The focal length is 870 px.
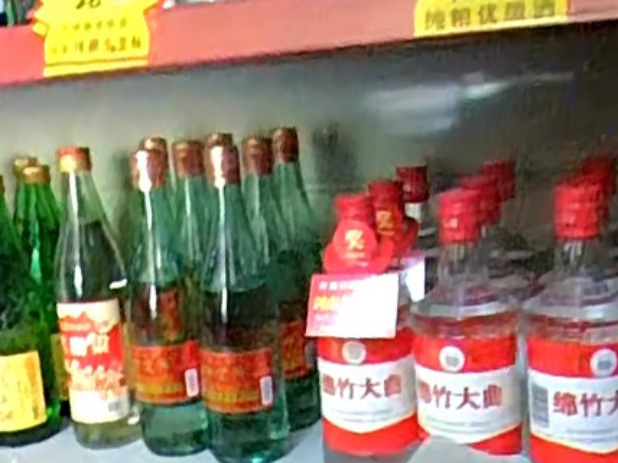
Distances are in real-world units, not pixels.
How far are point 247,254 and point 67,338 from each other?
178 mm

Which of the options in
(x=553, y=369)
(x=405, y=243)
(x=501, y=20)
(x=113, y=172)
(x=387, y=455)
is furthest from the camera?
(x=113, y=172)

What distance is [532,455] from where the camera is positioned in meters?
0.617

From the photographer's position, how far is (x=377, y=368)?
65.3 centimetres

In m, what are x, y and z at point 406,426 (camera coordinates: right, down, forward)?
(0.073, 0.147, 0.659)

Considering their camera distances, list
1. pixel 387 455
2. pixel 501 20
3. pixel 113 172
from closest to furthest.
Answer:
1. pixel 501 20
2. pixel 387 455
3. pixel 113 172

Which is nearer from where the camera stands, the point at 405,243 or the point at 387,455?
the point at 387,455

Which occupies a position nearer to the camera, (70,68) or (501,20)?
(501,20)

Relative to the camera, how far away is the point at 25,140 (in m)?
1.089

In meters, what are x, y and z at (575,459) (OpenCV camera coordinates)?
(0.183, 0.157, 0.606)

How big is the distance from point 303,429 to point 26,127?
1.761 feet

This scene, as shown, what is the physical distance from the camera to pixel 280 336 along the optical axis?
0.775 metres

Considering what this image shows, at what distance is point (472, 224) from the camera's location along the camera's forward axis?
25.79 inches

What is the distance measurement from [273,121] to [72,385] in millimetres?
390

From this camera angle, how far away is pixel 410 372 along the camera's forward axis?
0.644 m

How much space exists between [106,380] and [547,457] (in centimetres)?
37.9

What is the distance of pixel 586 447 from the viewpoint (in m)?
0.604

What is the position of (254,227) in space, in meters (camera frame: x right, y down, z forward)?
(-0.048, -0.004, 0.771)

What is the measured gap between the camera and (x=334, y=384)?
2.194 feet

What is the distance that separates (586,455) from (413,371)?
130 millimetres

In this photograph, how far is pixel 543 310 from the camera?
2.037 feet

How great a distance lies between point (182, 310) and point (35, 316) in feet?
0.519
